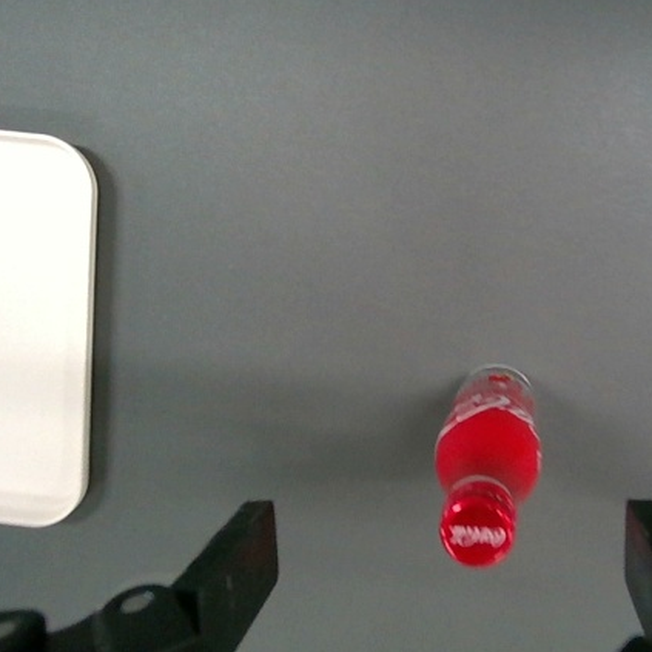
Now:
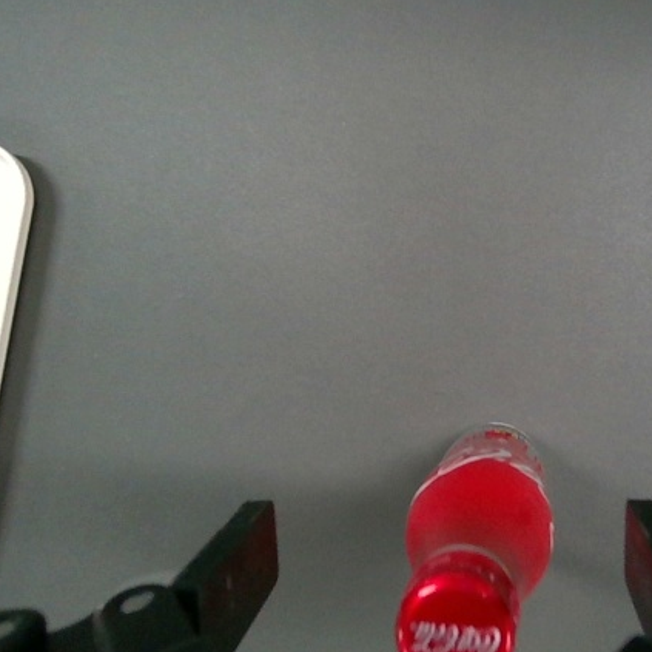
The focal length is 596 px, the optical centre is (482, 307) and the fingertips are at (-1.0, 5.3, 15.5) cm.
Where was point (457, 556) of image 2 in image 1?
[476, 485]
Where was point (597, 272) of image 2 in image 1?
[578, 240]
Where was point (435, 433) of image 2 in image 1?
[448, 374]
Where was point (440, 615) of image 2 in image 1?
[466, 521]
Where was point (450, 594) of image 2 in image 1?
[473, 509]
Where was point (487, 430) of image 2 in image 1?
[490, 374]
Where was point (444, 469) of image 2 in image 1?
[461, 416]
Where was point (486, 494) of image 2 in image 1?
[493, 437]
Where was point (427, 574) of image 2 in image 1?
[457, 497]
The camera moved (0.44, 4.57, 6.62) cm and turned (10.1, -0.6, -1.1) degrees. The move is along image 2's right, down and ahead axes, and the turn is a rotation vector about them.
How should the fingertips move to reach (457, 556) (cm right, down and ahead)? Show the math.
Same point in image 1: (476, 485)
Lens distortion: small
Without the rotation = (476, 485) rotated by (-10.1, 0.6, 1.1) degrees = (477, 607)
Shift in y = 607 − 556 = 51 px
Pixels from centre = 607 − 307 = 300 px
Depth = (focal length × move down − pixels from centre × move ahead) ÷ shift = (596 × 4.57 − 300 × 6.62) ÷ 51 = (2723.72 − 1986) ÷ 51 = 737.72 ÷ 51 = 14.5 cm
Right of the camera = (x − centre x) × depth ÷ focal length = (457 − 482) × 14.5 ÷ 596 = -0.6 cm
Down from the camera = (y − centre y) × depth ÷ focal length = (556 − 307) × 14.5 ÷ 596 = 6.1 cm
Offset = (right, down, depth) − fingertips = (-0.6, 6.1, 14.5) − (-1.0, 5.3, 15.5) = (0.4, 0.8, -1.0) cm
Between the fingers? yes
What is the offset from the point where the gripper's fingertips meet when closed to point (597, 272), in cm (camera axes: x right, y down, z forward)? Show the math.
Same point in image 1: (578, 240)
Lens distortion: small
Without the rotation = (578, 240) rotated by (-10.1, 0.6, 1.1) degrees = (584, 347)
Shift in y = 347 − 272 = 75 px
Pixels from centre = 347 − 307 = 40 px
Depth = (focal length × move down − pixels from centre × move ahead) ÷ shift = (596 × 4.57 − 40 × 6.62) ÷ 75 = (2723.72 − 264.8) ÷ 75 = 2458.92 ÷ 75 = 32.8 cm
Right of the camera = (x − centre x) × depth ÷ focal length = (597 − 482) × 32.8 ÷ 596 = 6.3 cm
Down from the camera = (y − centre y) × depth ÷ focal length = (272 − 307) × 32.8 ÷ 596 = -1.9 cm
Offset = (right, down, depth) − fingertips = (6.3, -1.9, 32.8) − (-1.0, 5.3, 15.5) = (7.3, -7.2, 17.3) cm
Between the fingers? no
